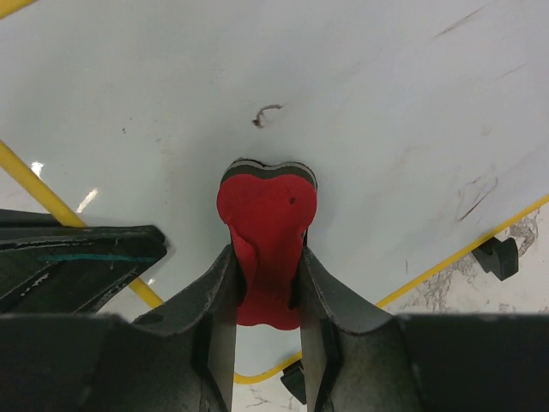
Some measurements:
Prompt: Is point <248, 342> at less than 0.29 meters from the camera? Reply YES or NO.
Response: YES.

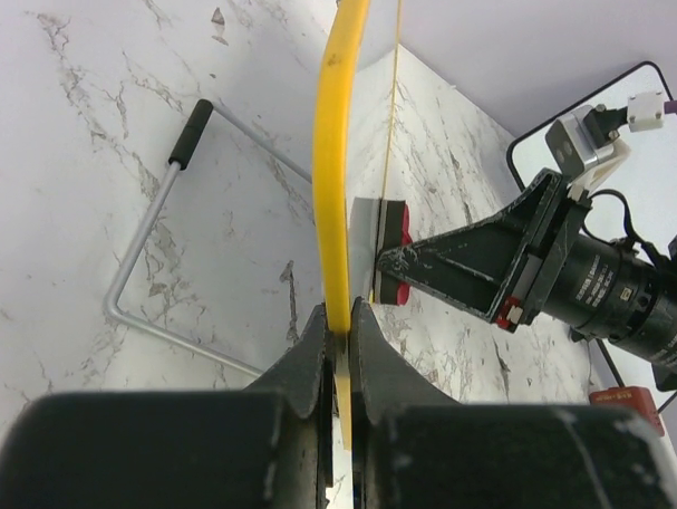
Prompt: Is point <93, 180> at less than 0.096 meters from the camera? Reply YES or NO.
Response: NO.

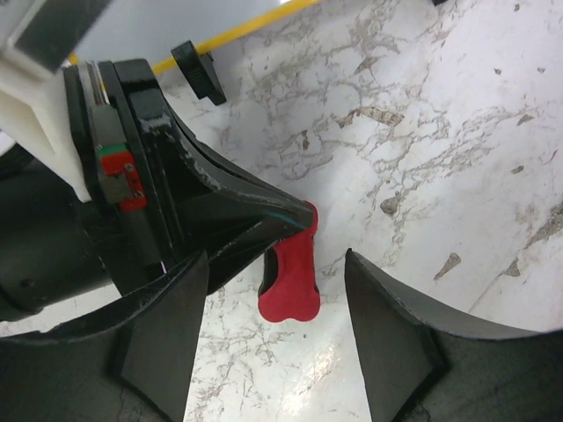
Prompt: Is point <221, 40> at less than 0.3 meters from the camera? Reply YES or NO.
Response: YES.

